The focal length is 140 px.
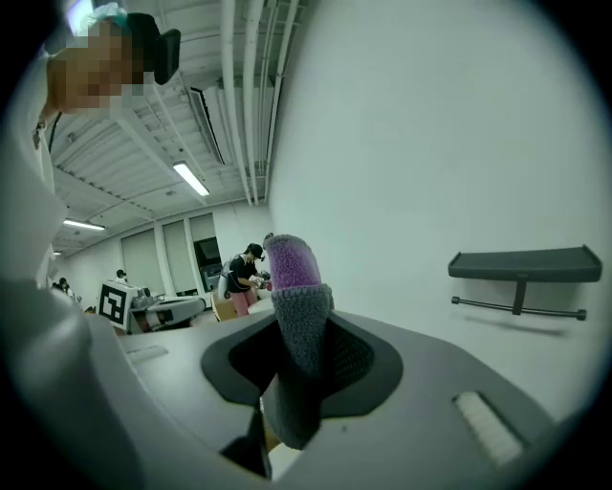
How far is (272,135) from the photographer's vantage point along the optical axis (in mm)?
1495

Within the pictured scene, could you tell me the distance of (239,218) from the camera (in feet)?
12.70

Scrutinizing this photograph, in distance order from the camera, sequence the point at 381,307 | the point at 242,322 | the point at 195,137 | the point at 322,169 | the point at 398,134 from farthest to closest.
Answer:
the point at 195,137 → the point at 322,169 → the point at 381,307 → the point at 398,134 → the point at 242,322

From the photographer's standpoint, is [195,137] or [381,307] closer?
[381,307]

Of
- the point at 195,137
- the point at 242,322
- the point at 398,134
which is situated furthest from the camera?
the point at 195,137

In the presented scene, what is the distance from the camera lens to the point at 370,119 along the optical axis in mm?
390

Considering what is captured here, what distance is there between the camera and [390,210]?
0.44 meters

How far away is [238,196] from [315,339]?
4296mm

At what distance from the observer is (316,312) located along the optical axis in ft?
0.27

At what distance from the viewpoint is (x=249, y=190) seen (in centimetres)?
323.3

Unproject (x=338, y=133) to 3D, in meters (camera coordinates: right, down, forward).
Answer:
(0.156, -0.487, 0.572)

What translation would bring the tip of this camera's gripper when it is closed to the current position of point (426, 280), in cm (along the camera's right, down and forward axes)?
(37.7, 7.6, 25.1)

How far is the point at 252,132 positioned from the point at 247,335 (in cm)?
212.1

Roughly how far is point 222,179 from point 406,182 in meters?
3.47

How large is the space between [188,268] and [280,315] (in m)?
4.81

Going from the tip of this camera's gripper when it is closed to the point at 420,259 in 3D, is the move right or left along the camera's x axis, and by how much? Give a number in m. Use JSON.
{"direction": "right", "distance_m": 0.356}

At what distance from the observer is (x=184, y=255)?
11.306 feet

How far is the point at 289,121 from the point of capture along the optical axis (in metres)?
1.09

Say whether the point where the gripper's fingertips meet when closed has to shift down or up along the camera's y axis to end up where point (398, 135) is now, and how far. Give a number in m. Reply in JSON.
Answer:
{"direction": "up", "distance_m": 0.357}

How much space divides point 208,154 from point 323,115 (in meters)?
2.30

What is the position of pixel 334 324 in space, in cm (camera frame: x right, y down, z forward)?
(1.8, 5.4, 8.2)

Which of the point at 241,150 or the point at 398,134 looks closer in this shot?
the point at 398,134

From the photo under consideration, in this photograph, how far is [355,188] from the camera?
1.917 ft

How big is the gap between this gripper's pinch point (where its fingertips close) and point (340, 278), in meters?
0.84

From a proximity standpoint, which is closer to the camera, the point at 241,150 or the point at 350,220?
the point at 350,220

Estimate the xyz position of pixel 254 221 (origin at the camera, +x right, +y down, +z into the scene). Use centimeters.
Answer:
(-142.4, -49.1, 393.1)

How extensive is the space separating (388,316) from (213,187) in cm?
387.1
